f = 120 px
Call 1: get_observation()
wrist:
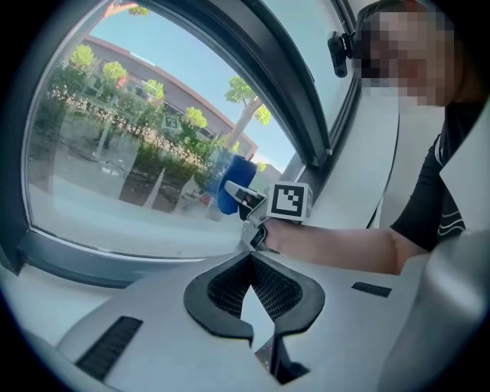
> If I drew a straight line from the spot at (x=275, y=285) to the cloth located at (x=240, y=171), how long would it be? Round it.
The vector from the spot at (x=275, y=285) to the cloth located at (x=240, y=171) has a length of 24 cm.
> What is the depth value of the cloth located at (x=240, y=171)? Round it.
The depth of the cloth located at (x=240, y=171) is 27 cm.
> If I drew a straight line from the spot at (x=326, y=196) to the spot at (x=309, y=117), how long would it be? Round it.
Measured in 3D, the distance from the spot at (x=326, y=196) to the spot at (x=309, y=117) is 34 cm.
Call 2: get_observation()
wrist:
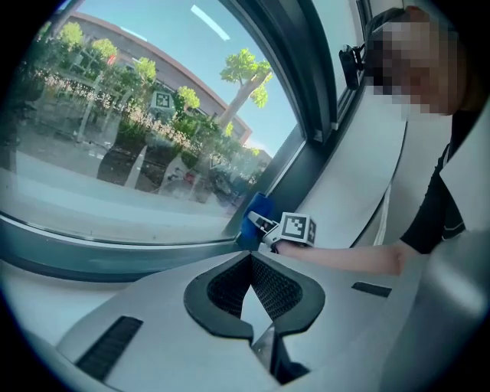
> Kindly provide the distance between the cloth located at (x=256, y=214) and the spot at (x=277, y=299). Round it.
The segment joining the cloth located at (x=256, y=214) and the spot at (x=277, y=299) has a length of 27 cm.
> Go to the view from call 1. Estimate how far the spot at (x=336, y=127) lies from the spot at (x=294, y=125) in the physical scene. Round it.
Measured in 3D, the distance from the spot at (x=294, y=125) to the spot at (x=336, y=127) is 29 cm.
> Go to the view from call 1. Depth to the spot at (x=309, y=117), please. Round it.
The estimated depth of the spot at (x=309, y=117) from the camera is 29 cm.
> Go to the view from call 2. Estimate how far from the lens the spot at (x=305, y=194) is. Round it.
The depth at the spot at (x=305, y=194) is 42 cm.
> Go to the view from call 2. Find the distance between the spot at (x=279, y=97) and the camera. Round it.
The camera's distance to the spot at (x=279, y=97) comes out to 29 cm.
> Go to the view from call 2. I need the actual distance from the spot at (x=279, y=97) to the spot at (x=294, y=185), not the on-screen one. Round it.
In the real scene, the spot at (x=279, y=97) and the spot at (x=294, y=185) are separated by 32 cm, point to point.
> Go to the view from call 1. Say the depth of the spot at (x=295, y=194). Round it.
Looking through the camera, the spot at (x=295, y=194) is about 18 cm away.
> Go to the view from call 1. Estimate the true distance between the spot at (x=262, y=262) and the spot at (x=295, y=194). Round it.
Measured in 3D, the distance from the spot at (x=262, y=262) to the spot at (x=295, y=194) is 13 cm.
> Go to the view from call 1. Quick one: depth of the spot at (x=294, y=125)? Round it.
From where the picture was taken, the spot at (x=294, y=125) is about 34 cm away.
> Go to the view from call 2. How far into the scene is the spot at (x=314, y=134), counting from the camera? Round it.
The camera sees the spot at (x=314, y=134) at a depth of 41 cm.
